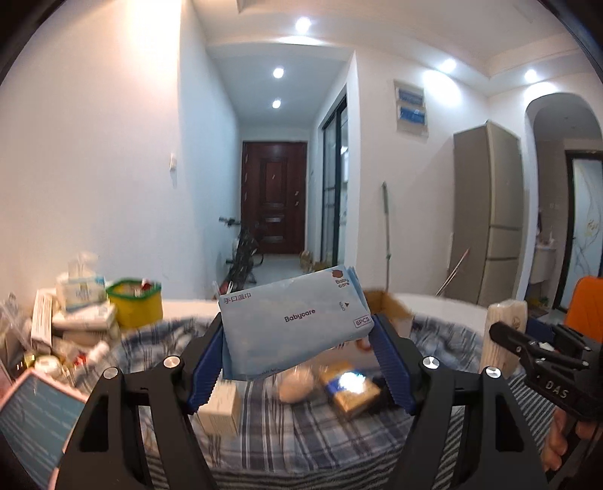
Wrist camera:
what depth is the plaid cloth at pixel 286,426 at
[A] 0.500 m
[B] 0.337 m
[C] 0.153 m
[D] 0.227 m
[D] 0.227 m
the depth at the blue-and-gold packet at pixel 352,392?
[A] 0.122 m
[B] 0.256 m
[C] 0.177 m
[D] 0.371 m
[B] 0.256 m
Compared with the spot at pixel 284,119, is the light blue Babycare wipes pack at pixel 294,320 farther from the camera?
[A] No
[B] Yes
[A] No
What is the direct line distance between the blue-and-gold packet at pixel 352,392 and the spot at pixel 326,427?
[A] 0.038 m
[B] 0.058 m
[B] 0.058 m
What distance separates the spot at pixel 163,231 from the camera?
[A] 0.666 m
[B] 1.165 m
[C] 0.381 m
[B] 1.165 m
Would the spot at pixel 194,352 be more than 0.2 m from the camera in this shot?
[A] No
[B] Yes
[A] No
